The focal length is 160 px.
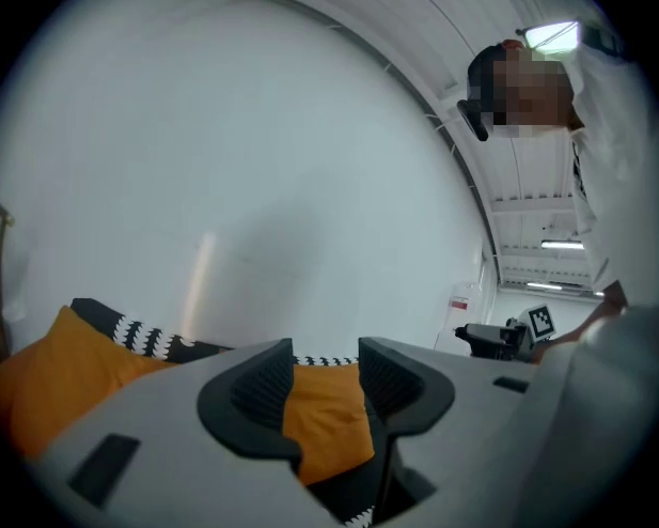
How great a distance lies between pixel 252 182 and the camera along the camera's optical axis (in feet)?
1.557

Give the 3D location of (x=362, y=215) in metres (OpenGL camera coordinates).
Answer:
(0.153, 0.225, -0.722)

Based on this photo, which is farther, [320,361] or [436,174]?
[436,174]

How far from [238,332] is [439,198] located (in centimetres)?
160.3

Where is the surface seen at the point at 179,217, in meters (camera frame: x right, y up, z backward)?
(-0.445, 0.139, -0.367)

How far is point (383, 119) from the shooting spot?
31.57 inches

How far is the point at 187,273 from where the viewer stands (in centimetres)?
38.9

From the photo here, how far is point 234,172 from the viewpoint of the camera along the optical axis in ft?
1.444

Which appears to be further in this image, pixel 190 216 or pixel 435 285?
pixel 435 285

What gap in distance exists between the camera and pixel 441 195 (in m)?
1.182

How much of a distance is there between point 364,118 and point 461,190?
158.4cm

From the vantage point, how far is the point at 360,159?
0.707m

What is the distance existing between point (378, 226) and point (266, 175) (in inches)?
21.75

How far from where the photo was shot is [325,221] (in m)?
0.625

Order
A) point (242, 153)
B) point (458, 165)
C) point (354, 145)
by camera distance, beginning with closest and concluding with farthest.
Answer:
point (242, 153) → point (354, 145) → point (458, 165)

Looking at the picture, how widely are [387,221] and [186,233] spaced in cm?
85.4

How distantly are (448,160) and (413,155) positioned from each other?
0.809 metres

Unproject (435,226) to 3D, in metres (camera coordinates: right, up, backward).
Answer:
(0.812, 0.289, -1.104)

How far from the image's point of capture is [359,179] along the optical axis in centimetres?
70.6

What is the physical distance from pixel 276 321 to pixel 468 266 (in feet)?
7.179

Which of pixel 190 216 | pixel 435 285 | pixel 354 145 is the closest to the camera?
pixel 190 216

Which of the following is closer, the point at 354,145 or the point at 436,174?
the point at 354,145

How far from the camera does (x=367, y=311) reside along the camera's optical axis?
2.506ft
